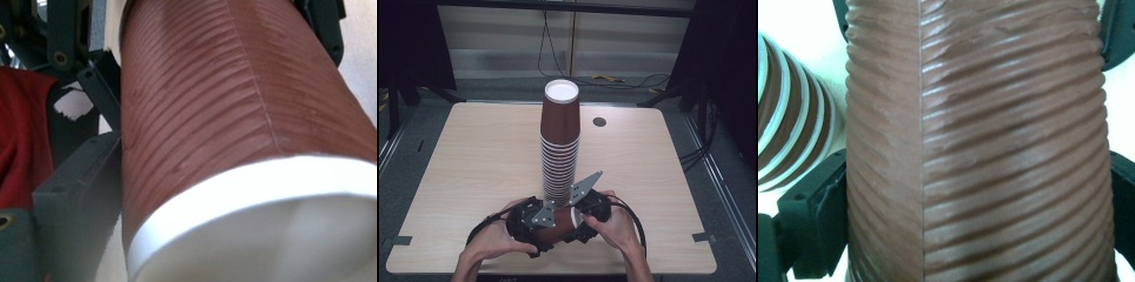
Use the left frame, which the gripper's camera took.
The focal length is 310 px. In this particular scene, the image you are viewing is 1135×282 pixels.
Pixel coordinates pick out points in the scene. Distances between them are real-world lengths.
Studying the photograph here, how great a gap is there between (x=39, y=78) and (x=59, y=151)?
106 millimetres

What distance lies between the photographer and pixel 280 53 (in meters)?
0.064

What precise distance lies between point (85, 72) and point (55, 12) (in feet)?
0.073

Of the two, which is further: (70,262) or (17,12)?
(17,12)

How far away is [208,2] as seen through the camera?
7.5 cm

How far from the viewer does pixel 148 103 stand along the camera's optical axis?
6.7 cm

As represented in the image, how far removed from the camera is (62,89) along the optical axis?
1.097 feet

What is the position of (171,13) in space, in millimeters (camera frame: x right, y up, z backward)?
(-4, 33, -79)

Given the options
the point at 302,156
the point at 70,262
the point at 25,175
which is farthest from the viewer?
the point at 25,175

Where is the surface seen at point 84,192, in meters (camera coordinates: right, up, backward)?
(-0.021, -0.010, -0.065)

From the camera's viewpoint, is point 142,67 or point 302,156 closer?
point 302,156

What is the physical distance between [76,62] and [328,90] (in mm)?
90

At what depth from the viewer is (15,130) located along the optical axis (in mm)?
287

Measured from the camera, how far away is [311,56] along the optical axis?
0.069m

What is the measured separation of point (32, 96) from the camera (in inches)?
12.62

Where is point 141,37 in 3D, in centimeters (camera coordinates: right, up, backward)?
(-1.3, 2.8, -8.4)

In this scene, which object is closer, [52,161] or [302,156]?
[302,156]

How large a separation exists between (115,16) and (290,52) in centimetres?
21.7

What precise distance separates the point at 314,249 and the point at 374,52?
0.538ft

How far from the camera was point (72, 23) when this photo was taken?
0.106 m

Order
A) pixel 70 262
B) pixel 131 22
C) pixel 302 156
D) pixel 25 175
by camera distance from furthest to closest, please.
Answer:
pixel 25 175
pixel 131 22
pixel 70 262
pixel 302 156

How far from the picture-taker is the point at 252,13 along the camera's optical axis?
2.82 inches
